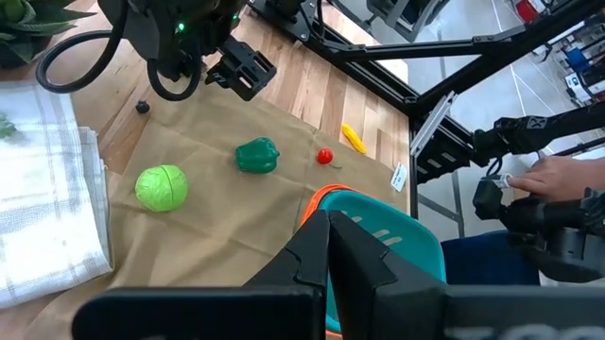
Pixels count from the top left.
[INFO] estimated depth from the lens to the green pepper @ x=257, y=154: 39.2 cm
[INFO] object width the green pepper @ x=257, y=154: 5.5 cm
